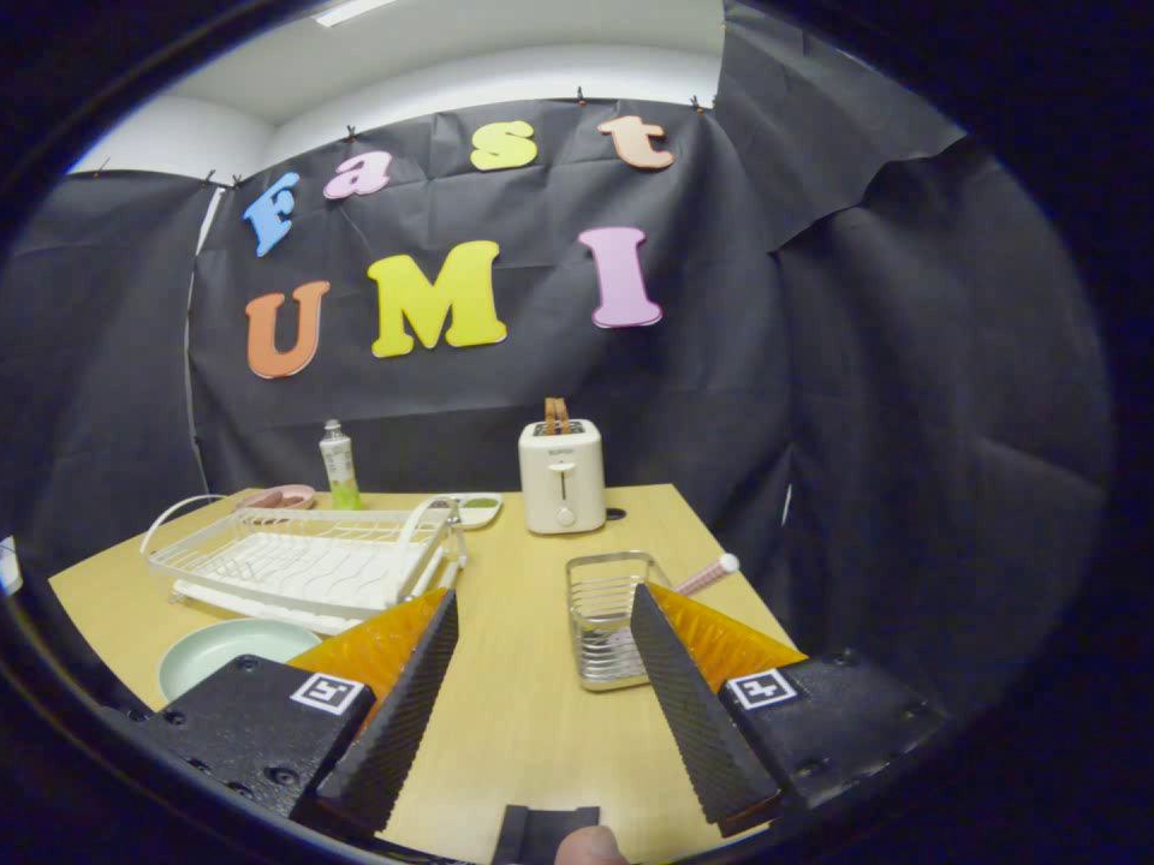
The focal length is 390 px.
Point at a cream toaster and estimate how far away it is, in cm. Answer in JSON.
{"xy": [563, 508], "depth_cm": 55.6}
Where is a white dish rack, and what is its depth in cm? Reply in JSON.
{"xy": [311, 568], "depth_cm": 41.4}
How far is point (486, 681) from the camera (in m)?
0.23
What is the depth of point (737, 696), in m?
0.06
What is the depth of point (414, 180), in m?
0.79
